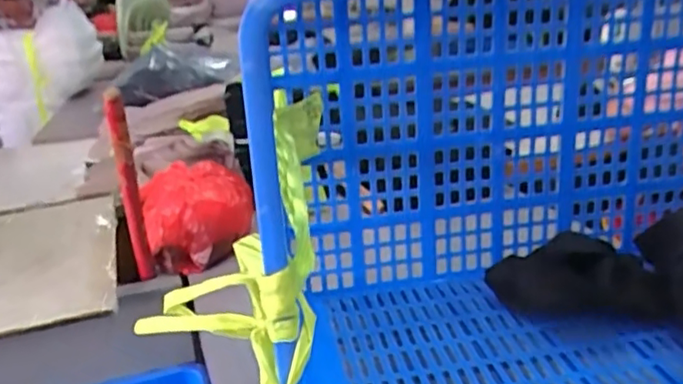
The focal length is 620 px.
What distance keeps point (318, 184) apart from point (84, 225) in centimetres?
51.8

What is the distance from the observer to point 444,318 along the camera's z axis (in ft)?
2.416

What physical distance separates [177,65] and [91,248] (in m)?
0.956

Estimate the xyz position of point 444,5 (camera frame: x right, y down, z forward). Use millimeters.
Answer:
(119, -217, 723)

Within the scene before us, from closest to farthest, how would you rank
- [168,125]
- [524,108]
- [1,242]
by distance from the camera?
1. [524,108]
2. [1,242]
3. [168,125]

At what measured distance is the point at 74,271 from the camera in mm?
915

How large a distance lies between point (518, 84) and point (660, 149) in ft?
0.749

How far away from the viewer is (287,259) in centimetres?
46.1

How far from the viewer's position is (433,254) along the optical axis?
2.672ft

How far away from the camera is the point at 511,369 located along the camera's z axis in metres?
0.644

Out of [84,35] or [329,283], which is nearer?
[329,283]

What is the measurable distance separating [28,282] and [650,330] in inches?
32.15

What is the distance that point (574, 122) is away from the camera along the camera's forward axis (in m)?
0.788

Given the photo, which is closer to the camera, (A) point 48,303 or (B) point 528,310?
(B) point 528,310

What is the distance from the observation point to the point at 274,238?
0.453m

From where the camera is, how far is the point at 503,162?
2.611 ft

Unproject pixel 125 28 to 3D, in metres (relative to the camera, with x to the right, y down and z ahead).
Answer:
(-0.849, -0.645, 2.453)

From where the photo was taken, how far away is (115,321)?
0.848 meters

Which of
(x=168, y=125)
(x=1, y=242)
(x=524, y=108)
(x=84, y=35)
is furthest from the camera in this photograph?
(x=84, y=35)

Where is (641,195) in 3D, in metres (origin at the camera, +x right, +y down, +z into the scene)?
(0.402, 0.004, 0.828)

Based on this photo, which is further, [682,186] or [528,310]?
[682,186]

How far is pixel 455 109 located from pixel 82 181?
889 mm

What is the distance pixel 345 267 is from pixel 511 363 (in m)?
0.238
